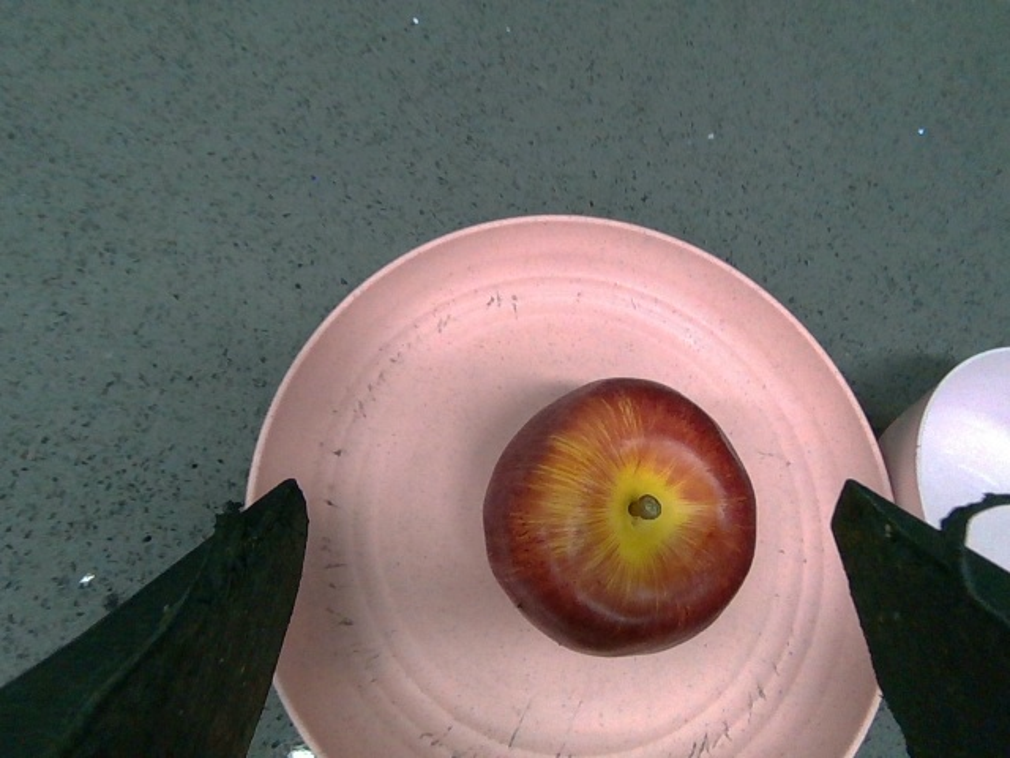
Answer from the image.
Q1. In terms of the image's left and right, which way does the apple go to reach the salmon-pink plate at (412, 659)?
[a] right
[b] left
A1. b

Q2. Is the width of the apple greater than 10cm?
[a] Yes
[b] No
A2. b

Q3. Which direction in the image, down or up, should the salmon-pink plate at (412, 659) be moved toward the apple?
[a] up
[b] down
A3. a

